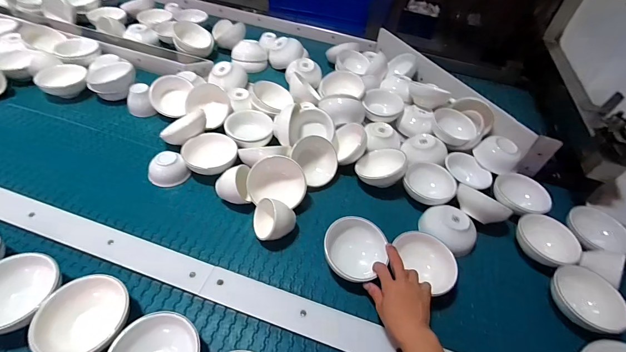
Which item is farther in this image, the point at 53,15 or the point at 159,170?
the point at 53,15

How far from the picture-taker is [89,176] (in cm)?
66.2

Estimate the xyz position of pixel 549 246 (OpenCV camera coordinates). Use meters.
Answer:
(0.476, 0.142, 0.627)

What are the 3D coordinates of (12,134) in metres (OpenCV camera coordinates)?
(-0.696, -0.097, 0.719)

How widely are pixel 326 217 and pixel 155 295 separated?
33.6 centimetres

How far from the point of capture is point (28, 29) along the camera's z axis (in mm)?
899

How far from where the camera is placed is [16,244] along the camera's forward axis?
1.733 ft

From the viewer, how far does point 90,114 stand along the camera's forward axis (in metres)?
0.791

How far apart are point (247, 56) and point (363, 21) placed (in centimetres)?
86.2

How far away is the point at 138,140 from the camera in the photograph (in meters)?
0.749

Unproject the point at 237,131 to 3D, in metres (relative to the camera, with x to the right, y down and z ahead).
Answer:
(-0.181, -0.106, 0.747)

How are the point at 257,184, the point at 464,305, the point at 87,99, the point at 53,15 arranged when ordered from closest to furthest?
the point at 464,305, the point at 257,184, the point at 87,99, the point at 53,15

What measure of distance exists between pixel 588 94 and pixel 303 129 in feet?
2.484

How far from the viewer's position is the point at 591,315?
0.541 meters

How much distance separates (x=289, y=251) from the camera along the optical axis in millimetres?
584

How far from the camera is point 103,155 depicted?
71.0 cm

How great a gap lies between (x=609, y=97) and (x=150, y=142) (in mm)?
1125

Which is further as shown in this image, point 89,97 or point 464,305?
point 89,97

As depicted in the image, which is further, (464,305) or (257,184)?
(257,184)

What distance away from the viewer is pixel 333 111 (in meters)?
0.766

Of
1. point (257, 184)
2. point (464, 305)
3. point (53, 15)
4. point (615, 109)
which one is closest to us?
point (464, 305)

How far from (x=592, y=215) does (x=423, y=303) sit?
492mm

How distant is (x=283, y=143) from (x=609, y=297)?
67.1 centimetres
